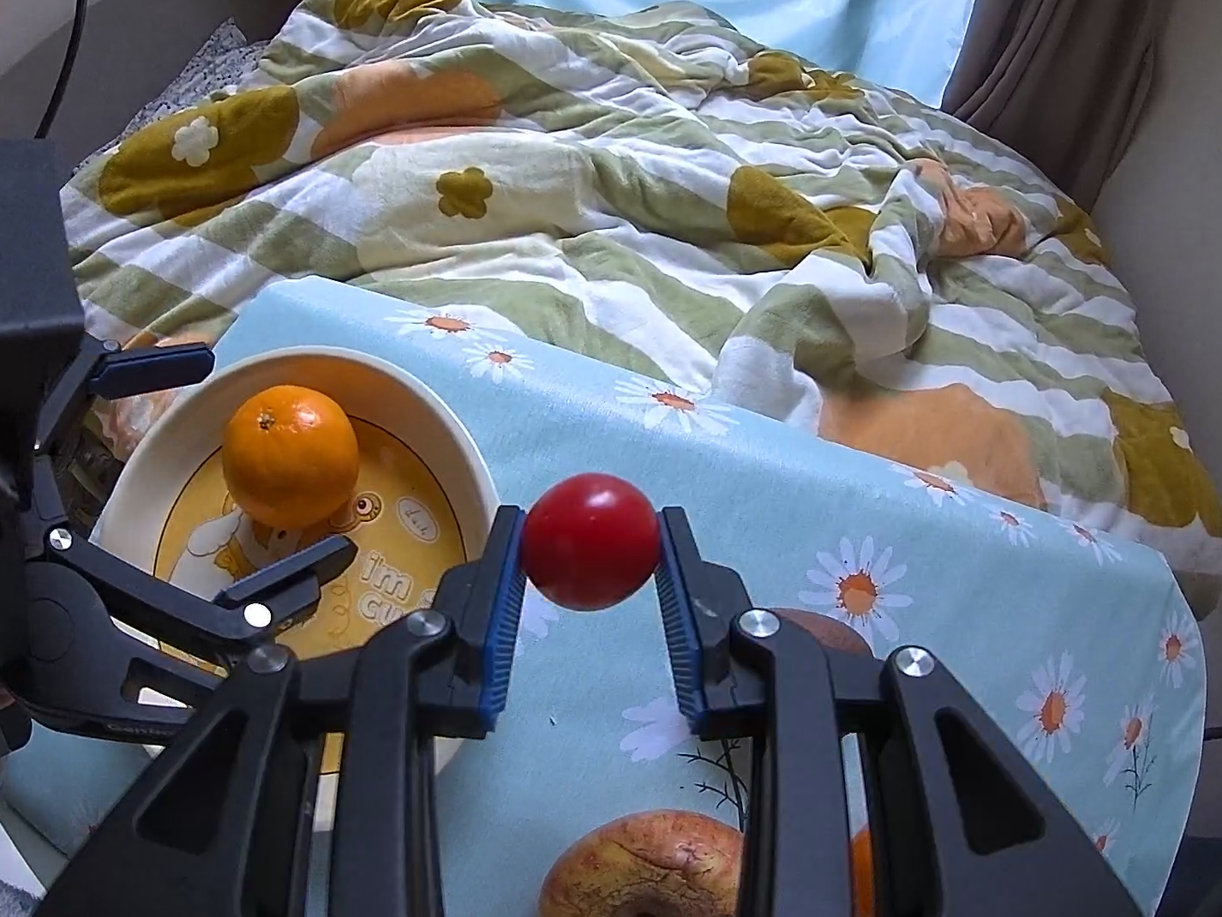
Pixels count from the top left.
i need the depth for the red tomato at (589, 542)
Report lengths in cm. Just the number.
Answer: 10.3
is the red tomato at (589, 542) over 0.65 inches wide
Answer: Yes.
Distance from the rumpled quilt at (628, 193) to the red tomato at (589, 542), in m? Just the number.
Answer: 0.527
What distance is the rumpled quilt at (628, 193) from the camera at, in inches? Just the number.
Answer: 22.1
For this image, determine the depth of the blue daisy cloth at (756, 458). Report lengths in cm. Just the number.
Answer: 22.6
